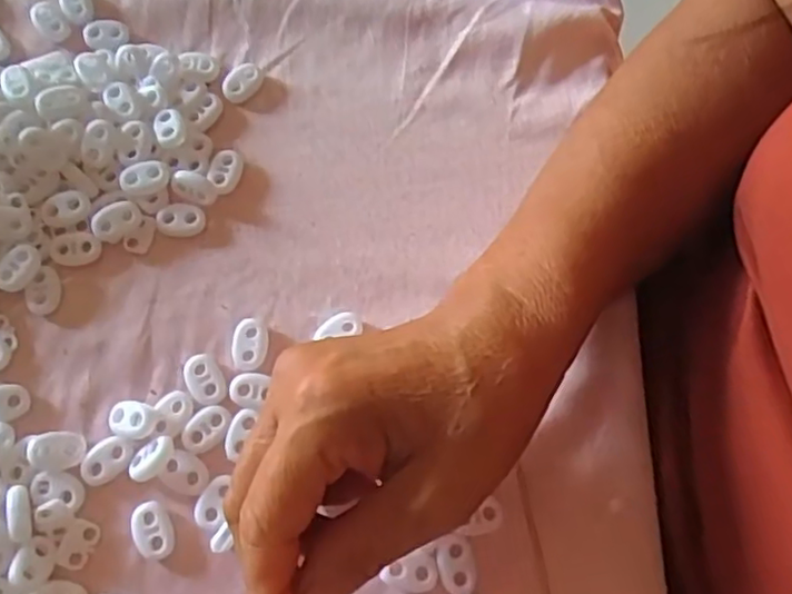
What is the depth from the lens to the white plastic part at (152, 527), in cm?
28.4
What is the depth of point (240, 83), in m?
0.348
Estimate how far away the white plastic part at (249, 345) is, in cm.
31.0
